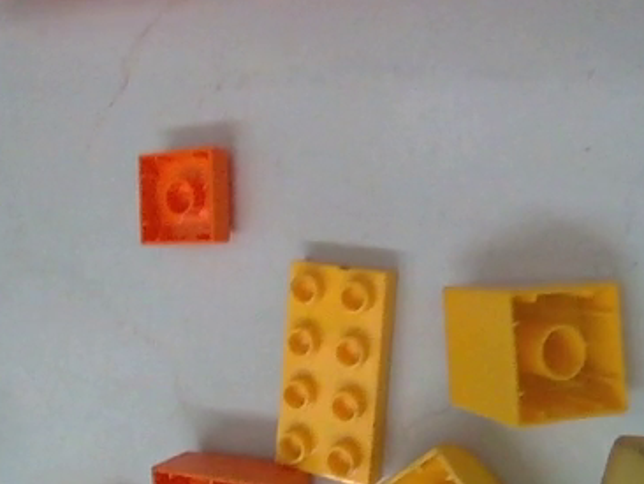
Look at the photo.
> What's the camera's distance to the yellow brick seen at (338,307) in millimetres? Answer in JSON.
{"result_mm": 203}
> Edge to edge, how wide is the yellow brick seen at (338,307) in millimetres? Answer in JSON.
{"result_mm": 32}
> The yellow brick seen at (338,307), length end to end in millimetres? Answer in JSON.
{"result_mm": 60}
